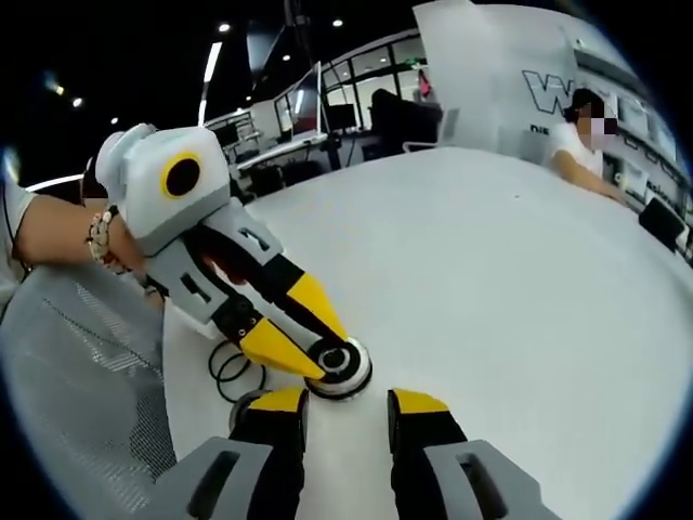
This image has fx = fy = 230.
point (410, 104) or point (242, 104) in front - point (410, 104)
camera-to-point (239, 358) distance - 162 mm
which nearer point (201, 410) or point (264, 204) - point (201, 410)
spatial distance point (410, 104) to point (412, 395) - 2455 mm
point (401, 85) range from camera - 2552 mm
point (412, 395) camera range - 88 mm
